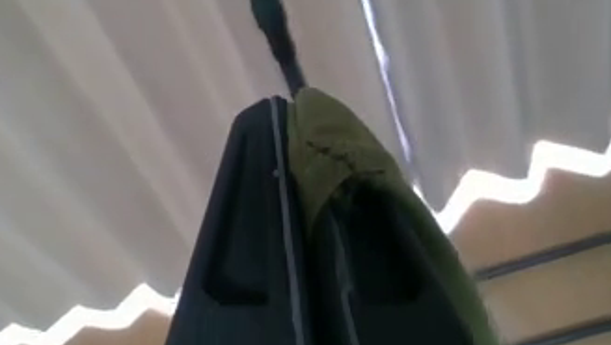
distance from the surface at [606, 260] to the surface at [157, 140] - 86 cm
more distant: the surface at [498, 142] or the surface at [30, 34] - the surface at [498, 142]
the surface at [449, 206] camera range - 132 cm
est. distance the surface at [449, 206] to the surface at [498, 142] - 18 cm
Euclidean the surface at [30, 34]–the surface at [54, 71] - 7 cm
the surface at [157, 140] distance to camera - 105 cm
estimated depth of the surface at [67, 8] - 84 cm
